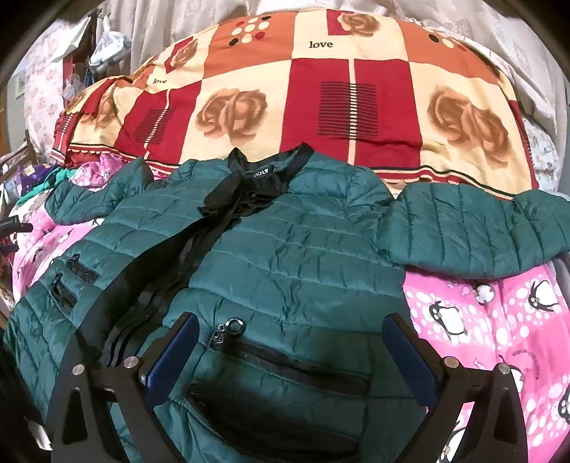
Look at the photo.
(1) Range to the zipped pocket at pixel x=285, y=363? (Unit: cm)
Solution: 12.8 centimeters.
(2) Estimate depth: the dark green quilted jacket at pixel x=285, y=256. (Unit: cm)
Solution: 21.6 centimeters.
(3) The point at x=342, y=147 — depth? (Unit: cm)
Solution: 37.3 centimeters.
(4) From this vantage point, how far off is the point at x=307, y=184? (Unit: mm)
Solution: 362 millimeters.
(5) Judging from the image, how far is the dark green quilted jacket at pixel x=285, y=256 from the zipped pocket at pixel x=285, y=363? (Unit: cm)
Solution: 11.0 centimeters.
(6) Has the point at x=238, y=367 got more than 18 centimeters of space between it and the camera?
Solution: No.
